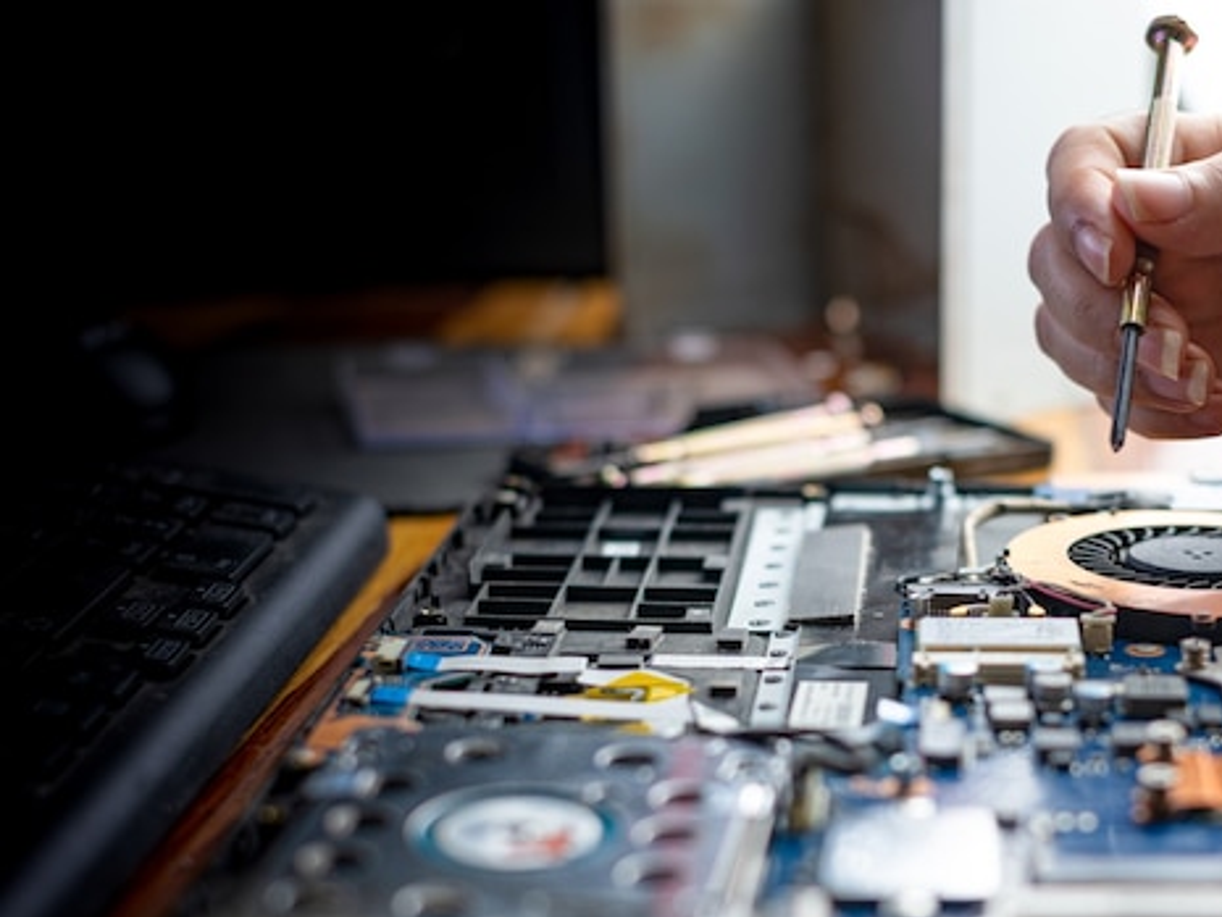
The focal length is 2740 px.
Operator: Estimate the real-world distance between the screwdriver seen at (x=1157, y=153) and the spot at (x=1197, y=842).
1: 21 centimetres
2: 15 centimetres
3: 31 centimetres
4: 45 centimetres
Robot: 1
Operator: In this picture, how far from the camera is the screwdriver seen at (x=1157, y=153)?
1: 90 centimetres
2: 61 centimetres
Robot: 2
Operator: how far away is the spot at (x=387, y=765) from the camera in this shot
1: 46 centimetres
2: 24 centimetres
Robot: 1
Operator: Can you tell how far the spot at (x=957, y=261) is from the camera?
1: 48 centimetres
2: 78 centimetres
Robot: 2
